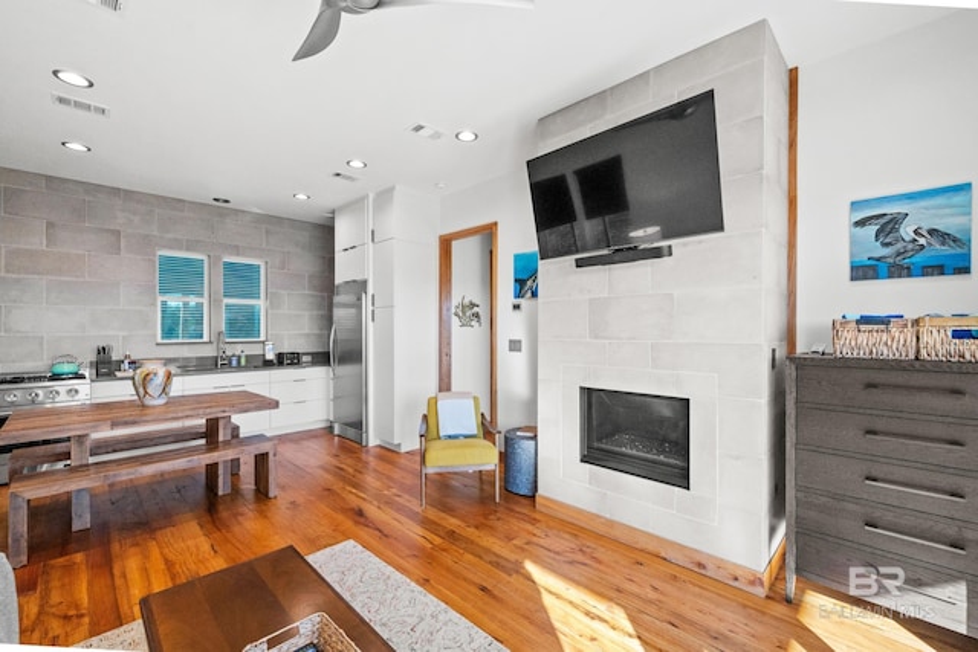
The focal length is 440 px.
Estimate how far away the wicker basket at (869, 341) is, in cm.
196.8
